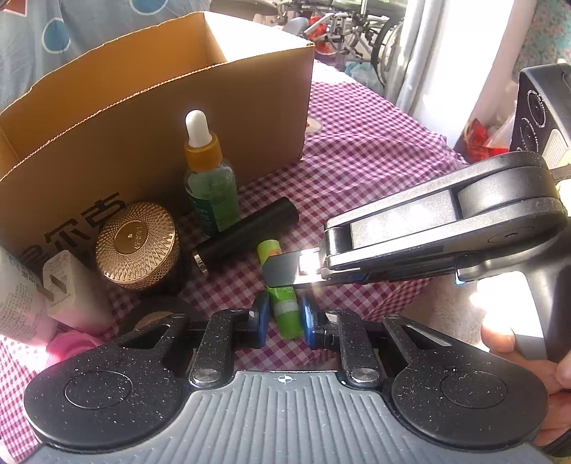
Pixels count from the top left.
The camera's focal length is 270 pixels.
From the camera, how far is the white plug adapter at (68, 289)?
Judging by eye, the white plug adapter at (68, 289) is 11.3 cm from the camera.
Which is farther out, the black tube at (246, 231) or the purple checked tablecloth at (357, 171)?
Of the pair the black tube at (246, 231) and the purple checked tablecloth at (357, 171), the one farther out is the purple checked tablecloth.
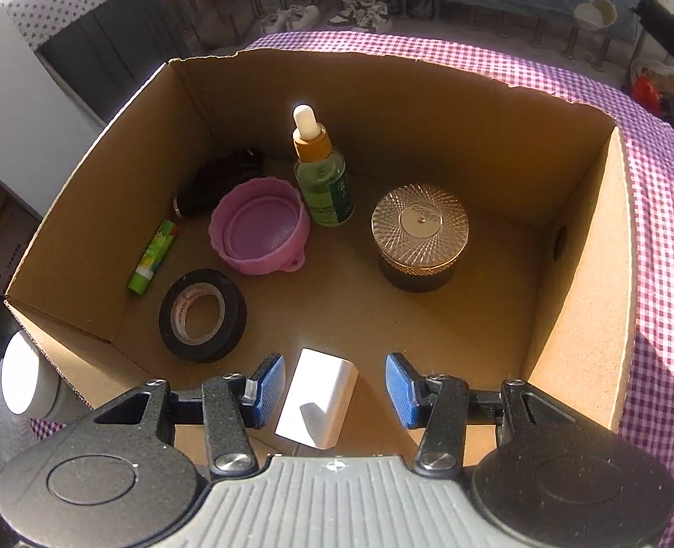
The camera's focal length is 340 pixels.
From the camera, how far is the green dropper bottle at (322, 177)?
Judging by eye, the green dropper bottle at (322, 177) is 19.8 cm from the camera.
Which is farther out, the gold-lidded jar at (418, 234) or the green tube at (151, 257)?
Of the pair the gold-lidded jar at (418, 234) and the green tube at (151, 257), the one farther out is the green tube.
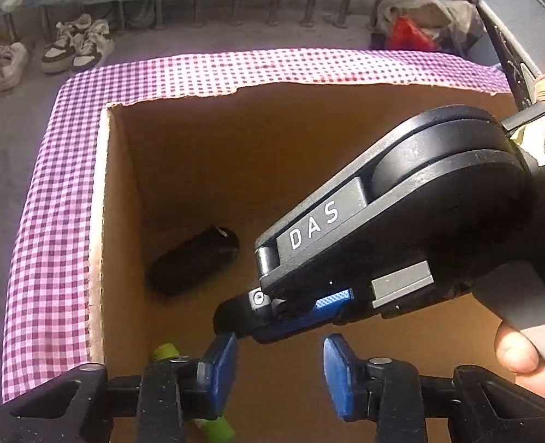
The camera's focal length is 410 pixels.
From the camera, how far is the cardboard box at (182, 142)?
Judging by eye, the cardboard box at (182, 142) is 22.2 cm from the camera.
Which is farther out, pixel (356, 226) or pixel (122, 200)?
Of the pair pixel (356, 226) and pixel (122, 200), the one farther out is pixel (122, 200).
